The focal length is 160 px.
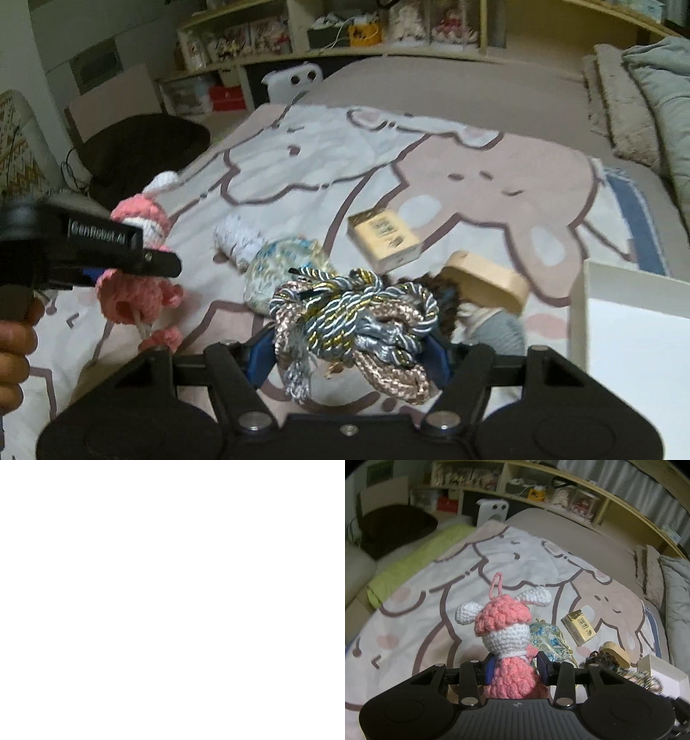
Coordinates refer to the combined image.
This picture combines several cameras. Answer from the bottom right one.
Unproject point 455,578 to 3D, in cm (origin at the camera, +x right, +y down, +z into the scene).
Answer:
(-13.9, -8.5, 33.4)

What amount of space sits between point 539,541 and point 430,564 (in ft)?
1.24

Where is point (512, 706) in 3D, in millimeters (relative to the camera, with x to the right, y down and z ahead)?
(-2, 37, 58)

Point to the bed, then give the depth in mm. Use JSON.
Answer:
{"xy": [571, 531], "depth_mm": 737}

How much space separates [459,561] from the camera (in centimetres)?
36.9

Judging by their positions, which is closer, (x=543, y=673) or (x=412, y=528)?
(x=543, y=673)

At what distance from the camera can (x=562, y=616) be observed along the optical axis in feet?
1.19

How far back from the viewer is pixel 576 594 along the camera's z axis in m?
0.42

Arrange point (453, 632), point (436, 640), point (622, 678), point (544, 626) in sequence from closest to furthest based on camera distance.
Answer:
point (622, 678) < point (436, 640) < point (453, 632) < point (544, 626)

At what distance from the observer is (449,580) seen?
32.4cm

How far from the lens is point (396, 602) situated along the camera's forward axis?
24.7 cm

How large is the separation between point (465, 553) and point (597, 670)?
0.42m

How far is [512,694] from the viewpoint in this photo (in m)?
0.10

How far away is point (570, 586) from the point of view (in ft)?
1.44

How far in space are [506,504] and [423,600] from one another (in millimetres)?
933

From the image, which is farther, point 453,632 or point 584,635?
point 584,635

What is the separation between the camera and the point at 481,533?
0.48 m

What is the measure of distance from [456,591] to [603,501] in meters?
1.02

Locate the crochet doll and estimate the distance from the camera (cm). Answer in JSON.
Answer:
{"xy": [506, 632], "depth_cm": 12.2}
